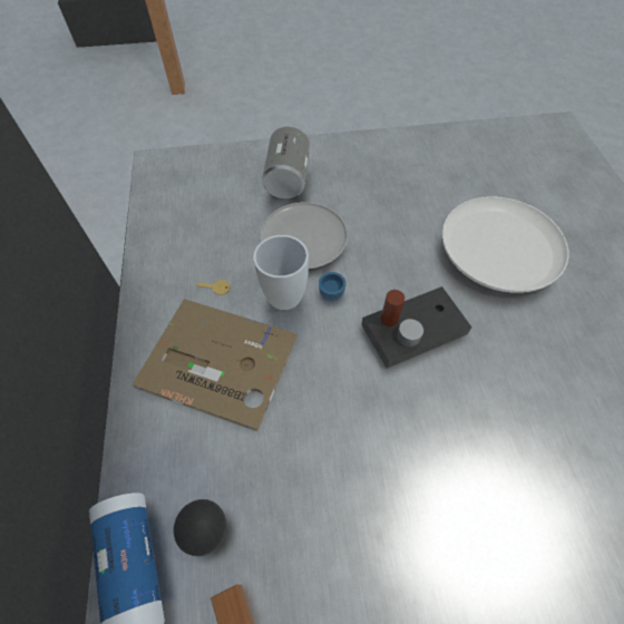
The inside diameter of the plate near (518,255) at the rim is 193 millimeters.
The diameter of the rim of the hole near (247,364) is 22 millimeters.
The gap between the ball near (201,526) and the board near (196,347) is 99 millimeters.
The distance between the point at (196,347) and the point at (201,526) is 243 millimeters.
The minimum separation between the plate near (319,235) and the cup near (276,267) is 20 millimeters.
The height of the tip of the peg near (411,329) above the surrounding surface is 21 millimeters.
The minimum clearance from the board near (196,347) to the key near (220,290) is 28 millimeters.
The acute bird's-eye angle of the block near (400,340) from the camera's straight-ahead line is 66 deg.
